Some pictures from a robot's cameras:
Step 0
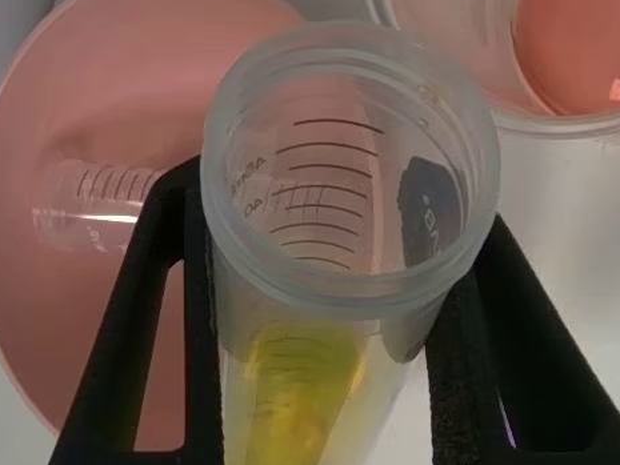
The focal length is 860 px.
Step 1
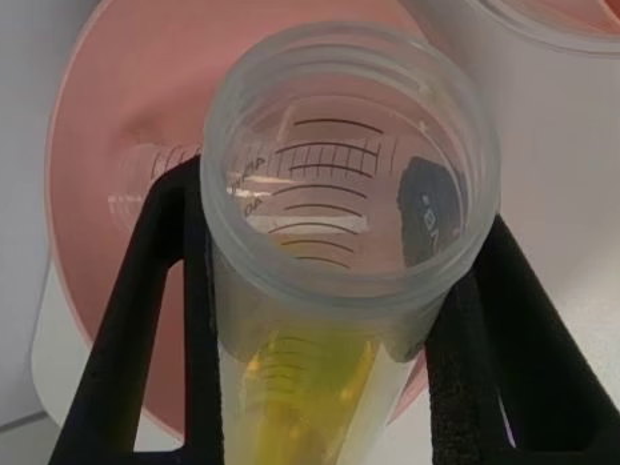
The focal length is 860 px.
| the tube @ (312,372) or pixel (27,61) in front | The tube @ (312,372). |
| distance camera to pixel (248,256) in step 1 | 0.096 meters. |
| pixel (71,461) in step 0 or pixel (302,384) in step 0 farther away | Pixel (302,384) in step 0. |
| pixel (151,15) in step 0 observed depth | 0.258 meters. |
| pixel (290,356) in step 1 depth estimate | 0.109 meters. |
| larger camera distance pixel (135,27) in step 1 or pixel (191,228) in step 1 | Pixel (135,27) in step 1. |
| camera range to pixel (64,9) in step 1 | 0.340 meters. |
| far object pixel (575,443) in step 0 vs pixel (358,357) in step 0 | Pixel (358,357) in step 0. |
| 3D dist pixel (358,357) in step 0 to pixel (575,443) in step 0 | 0.030 meters. |
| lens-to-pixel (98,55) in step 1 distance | 0.268 meters. |
